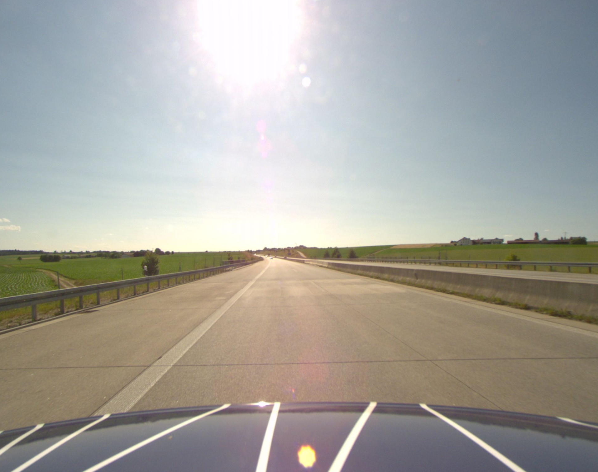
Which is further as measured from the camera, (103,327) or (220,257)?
(220,257)

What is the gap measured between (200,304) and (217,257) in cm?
3034

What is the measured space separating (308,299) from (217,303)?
348 cm

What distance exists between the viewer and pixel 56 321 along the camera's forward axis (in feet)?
24.5

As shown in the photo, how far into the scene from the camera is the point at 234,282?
750 inches

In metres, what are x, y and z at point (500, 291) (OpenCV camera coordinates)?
(6.08, 1.73, 8.99)

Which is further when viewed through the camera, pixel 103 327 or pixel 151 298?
pixel 151 298

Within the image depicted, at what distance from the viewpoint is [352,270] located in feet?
85.3

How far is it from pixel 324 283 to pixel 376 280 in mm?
3679

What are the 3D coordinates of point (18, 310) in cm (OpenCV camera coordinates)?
(-700, 184, 641)

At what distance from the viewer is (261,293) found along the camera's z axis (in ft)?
42.5

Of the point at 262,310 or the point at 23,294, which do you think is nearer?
the point at 262,310

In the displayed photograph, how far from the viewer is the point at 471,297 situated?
9.97 meters

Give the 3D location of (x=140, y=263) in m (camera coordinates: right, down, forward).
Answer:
(-15.37, 2.64, 26.09)

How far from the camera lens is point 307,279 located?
785 inches

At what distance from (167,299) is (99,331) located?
523cm

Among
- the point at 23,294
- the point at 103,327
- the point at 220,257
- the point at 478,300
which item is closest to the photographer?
the point at 103,327

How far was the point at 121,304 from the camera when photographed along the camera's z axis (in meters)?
10.7

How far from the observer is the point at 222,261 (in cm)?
3943

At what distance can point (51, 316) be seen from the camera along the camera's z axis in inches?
322

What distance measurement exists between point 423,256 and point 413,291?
3538 centimetres

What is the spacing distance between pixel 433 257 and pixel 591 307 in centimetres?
3773

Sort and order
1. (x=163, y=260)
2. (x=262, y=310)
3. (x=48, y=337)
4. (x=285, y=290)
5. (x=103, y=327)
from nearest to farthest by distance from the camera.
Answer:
(x=48, y=337)
(x=103, y=327)
(x=262, y=310)
(x=285, y=290)
(x=163, y=260)
